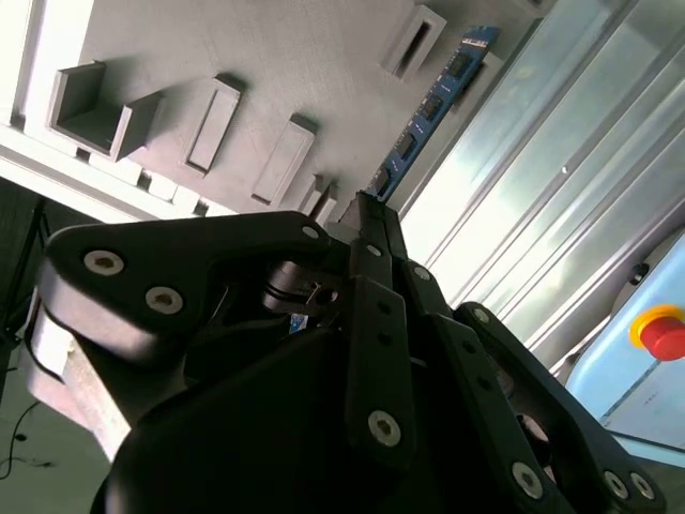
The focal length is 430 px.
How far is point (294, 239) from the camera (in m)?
0.109
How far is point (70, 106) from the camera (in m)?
0.221
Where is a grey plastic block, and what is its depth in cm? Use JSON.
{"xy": [412, 38], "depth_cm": 21.3}
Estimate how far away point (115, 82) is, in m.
0.240
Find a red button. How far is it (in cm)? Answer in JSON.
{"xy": [661, 336], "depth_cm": 27.0}
